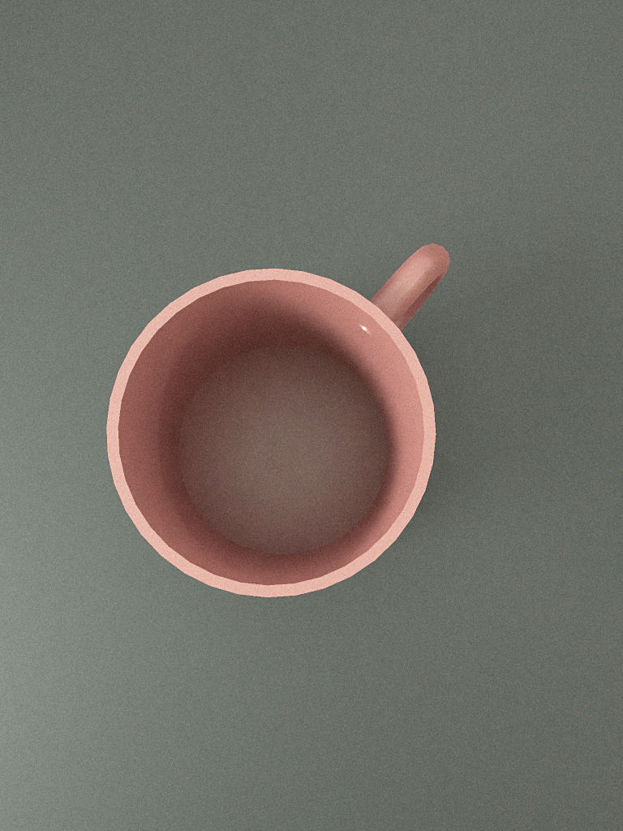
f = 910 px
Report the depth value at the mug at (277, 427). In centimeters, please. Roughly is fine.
Around 35 centimetres.
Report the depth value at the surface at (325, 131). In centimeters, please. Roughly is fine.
Around 36 centimetres.
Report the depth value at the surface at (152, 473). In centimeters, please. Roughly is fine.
Around 28 centimetres.
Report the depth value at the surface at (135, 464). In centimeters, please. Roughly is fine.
Around 25 centimetres.
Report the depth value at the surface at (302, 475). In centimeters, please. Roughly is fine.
Around 34 centimetres.
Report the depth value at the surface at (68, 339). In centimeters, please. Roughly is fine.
Around 35 centimetres.
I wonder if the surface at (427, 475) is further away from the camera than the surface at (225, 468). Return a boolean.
False
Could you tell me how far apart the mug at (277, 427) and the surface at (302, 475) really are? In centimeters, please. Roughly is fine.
Straight line: 2 centimetres.
